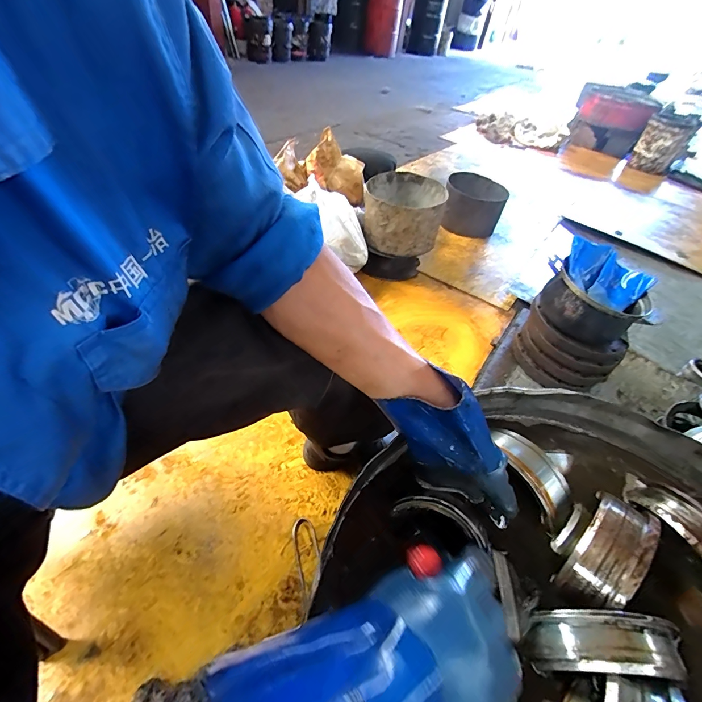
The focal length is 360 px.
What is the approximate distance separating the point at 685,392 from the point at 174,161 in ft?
4.47

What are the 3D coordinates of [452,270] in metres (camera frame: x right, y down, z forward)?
(0.425, -0.337, 1.515)

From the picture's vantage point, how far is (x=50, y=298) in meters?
0.20

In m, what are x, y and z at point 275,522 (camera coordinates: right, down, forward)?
(-0.152, 0.348, 0.736)

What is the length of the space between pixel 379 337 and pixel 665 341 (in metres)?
1.43

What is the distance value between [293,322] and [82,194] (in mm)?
191

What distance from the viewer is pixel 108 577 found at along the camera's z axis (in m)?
0.65

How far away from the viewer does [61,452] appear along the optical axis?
0.753ft

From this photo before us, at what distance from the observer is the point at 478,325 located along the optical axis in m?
1.24

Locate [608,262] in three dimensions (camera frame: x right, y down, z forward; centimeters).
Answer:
(70.6, -24.4, 99.6)

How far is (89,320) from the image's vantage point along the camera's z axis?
8.41 inches

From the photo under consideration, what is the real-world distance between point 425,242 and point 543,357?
565 millimetres

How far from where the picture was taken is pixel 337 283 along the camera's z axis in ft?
1.17

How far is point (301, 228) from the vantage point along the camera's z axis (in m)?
0.33

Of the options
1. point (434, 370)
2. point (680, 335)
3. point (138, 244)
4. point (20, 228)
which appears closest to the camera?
point (20, 228)

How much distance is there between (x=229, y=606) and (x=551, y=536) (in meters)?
0.55

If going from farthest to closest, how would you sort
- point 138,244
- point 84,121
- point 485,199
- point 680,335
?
point 485,199
point 680,335
point 138,244
point 84,121

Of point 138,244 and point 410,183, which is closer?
point 138,244

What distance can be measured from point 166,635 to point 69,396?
0.59 meters

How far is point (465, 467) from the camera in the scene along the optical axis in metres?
0.38

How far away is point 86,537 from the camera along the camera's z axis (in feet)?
2.31

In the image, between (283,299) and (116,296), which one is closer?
(116,296)
